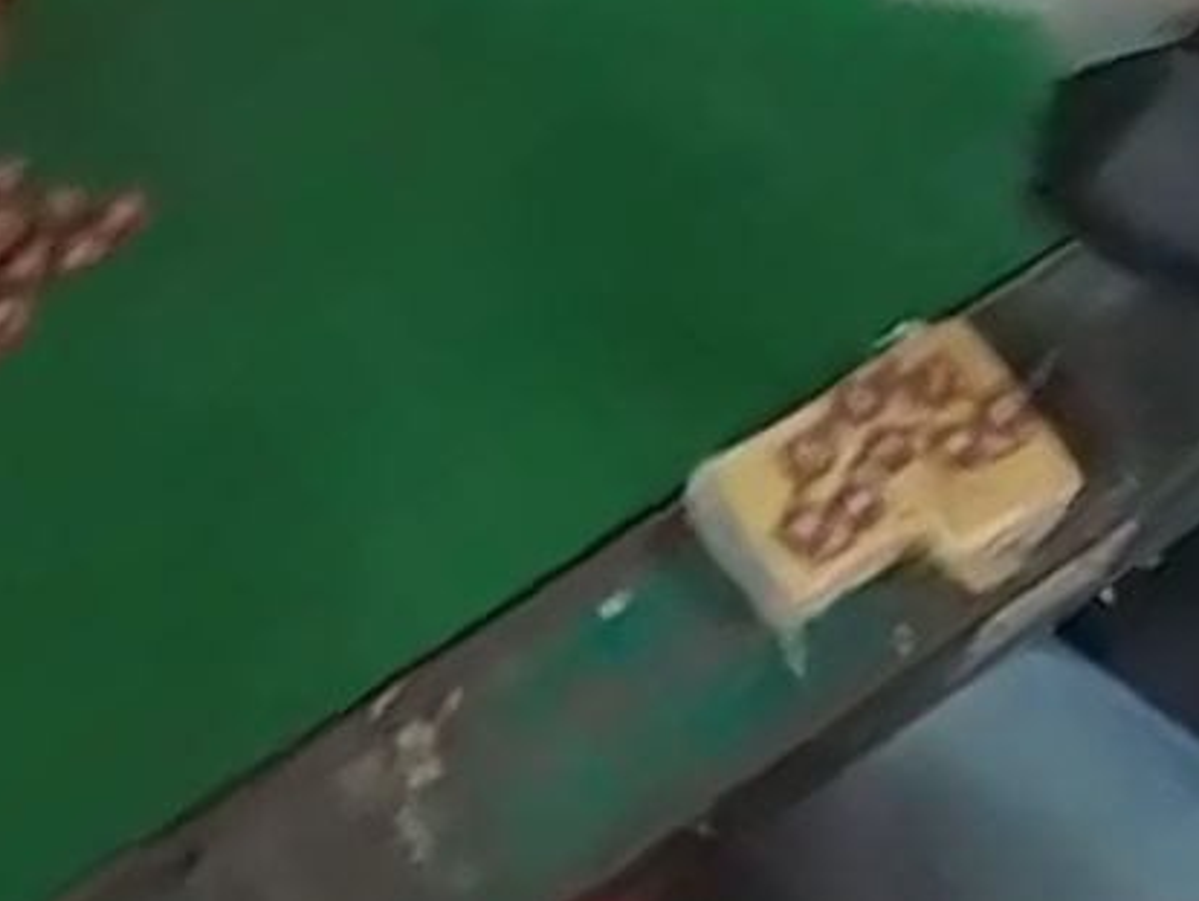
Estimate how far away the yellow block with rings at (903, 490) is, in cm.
37.8
